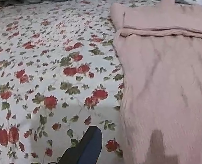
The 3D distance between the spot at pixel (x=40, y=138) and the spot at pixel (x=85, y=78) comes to 4 inches.
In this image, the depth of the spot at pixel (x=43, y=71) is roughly 12 inches.
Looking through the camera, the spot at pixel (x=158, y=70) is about 11 inches away.
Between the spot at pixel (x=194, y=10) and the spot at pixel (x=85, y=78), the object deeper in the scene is the spot at pixel (x=194, y=10).
